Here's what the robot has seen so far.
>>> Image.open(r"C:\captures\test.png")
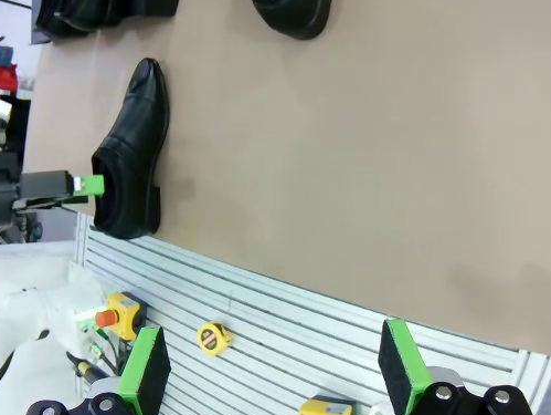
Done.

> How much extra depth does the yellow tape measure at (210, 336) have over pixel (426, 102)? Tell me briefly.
Depth difference is 12.2 in.
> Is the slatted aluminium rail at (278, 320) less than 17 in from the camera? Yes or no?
no
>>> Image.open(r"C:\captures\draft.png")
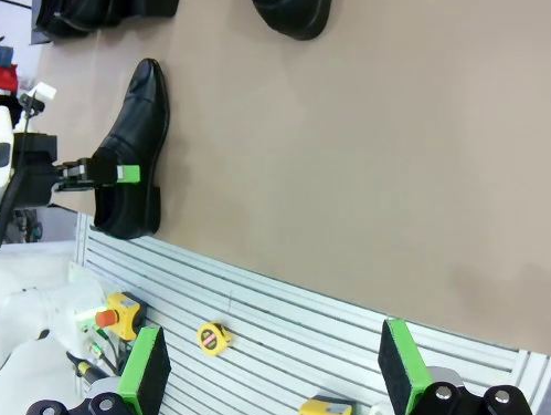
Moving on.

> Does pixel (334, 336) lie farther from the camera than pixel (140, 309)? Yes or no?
no
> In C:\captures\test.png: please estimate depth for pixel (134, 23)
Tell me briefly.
Approximately 24.8 in.
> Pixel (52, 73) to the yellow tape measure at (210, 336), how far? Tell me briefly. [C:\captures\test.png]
Best guess: 26.9 in.
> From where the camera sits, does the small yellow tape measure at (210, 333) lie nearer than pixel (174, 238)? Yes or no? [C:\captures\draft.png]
no
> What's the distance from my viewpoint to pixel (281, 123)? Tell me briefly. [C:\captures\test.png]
The camera is 18.7 in from pixel (281, 123).
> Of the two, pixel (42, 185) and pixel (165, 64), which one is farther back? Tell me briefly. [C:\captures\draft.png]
Pixel (165, 64) sits farther back.
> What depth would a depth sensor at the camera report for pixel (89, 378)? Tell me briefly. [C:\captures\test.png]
That's 34.9 in.
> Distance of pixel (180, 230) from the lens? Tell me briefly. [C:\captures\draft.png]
That's 22.3 in.
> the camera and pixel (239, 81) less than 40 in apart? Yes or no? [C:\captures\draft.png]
yes
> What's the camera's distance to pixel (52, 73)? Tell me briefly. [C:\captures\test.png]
Approximately 31.2 in.
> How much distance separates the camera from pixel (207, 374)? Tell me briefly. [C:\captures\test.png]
It's roughly 28.7 in from the lens.
